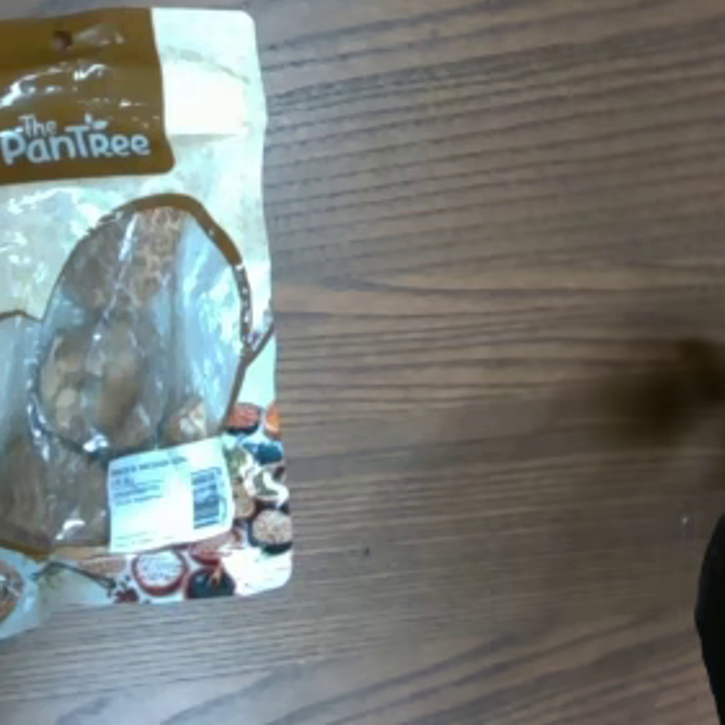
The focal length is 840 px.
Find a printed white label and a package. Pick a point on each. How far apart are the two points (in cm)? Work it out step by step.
Printed white label: pixel (171, 483), depth ≈ 31.5 cm
Package: pixel (55, 135), depth ≈ 29.6 cm
Difference in the image plane ≈ 13.4 cm
Depth difference = 31.5 - 29.6 = 1.9 cm
Distance = √(difference in the image plane² + depth difference²) = √(13.4² + 1.9²) = 13.5 cm
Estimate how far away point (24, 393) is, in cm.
29.7
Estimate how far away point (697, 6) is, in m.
0.378
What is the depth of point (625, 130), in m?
0.374
